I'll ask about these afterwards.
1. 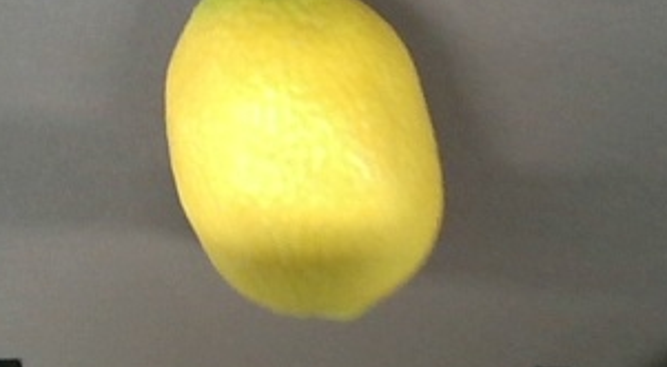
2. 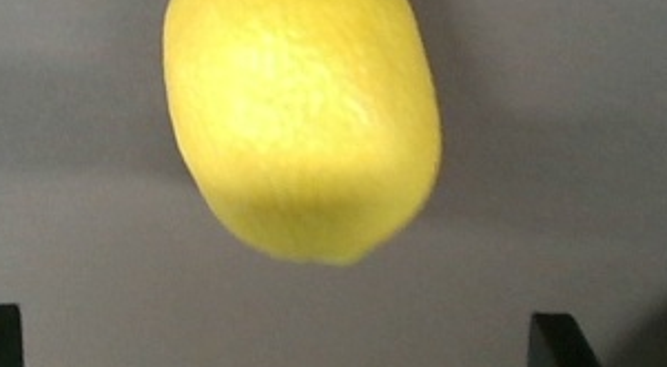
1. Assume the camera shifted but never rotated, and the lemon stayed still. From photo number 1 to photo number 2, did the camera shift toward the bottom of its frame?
yes
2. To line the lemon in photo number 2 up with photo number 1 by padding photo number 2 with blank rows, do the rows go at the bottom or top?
top
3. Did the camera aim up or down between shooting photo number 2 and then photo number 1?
up
